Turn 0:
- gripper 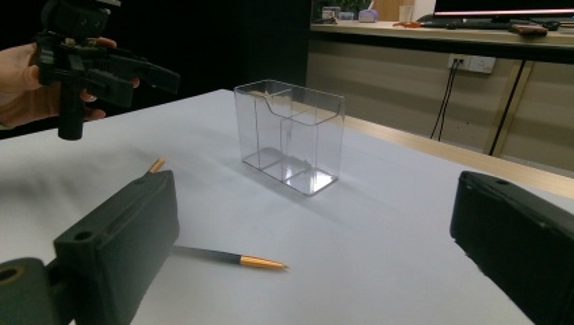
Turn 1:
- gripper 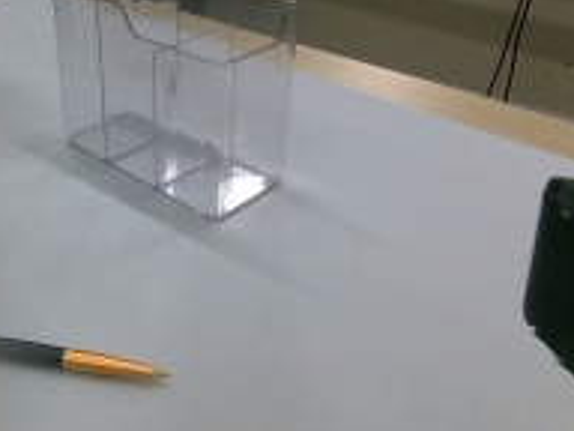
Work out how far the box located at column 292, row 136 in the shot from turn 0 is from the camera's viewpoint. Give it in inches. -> 12.1 inches.
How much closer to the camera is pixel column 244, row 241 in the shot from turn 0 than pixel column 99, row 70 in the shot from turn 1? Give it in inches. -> 2.4 inches.
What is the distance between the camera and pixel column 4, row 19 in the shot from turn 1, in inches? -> 22.3 inches.
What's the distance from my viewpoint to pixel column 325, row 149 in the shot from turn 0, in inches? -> 12.3 inches.
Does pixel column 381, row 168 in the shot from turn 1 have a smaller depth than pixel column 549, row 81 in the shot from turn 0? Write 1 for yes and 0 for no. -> 1
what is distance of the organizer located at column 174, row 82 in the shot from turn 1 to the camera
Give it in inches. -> 11.7 inches.
